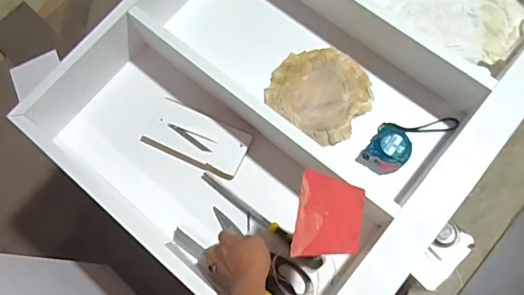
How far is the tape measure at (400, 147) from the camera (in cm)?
79.9
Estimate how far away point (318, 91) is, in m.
0.810
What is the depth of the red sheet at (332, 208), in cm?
58.3
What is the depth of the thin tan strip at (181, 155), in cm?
81.8
